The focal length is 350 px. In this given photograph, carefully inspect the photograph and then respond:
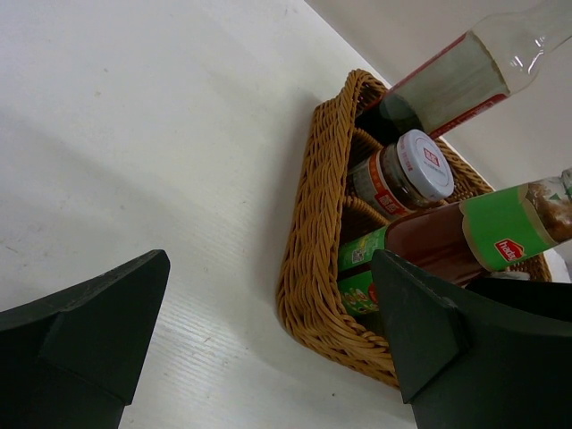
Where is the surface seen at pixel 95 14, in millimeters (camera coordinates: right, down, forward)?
(-143, -159, 268)

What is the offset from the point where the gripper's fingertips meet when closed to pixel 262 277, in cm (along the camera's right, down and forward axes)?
(-0.8, 2.7, 11.5)

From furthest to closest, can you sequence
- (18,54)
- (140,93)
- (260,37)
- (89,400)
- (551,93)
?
1. (551,93)
2. (260,37)
3. (140,93)
4. (18,54)
5. (89,400)

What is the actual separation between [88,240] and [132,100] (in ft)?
0.379

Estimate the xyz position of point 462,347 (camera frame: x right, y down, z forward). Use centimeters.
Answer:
(4.0, 2.8, 7.6)

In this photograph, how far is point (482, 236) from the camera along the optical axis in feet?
0.573

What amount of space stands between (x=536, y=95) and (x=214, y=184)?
570mm

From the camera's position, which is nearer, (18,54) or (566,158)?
(18,54)

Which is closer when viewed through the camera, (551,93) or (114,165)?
(114,165)

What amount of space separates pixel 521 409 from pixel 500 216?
13.1 centimetres

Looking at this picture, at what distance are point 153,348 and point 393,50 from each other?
563mm

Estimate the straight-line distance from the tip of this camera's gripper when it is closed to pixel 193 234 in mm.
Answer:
110

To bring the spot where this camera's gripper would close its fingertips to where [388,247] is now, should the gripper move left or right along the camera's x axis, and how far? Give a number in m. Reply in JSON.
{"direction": "right", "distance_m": 0.071}

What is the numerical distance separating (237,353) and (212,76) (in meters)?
0.240

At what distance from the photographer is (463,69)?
271 millimetres

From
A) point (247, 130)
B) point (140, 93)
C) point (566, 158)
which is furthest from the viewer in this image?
point (566, 158)

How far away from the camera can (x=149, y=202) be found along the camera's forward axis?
0.768ft

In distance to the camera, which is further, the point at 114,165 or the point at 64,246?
the point at 114,165

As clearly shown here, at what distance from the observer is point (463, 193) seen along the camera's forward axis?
1.558 ft

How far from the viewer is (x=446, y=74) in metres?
0.280

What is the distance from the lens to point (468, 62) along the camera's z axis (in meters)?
0.268

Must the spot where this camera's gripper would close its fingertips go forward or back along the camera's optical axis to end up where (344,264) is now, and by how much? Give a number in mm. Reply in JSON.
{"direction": "forward", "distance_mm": 92}

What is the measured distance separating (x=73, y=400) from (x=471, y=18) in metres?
0.623

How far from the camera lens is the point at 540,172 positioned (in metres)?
0.660

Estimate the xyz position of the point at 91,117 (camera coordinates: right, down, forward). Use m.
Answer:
(-0.127, -0.069, 0.233)

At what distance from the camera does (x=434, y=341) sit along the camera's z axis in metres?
0.090

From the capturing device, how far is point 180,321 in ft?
0.706
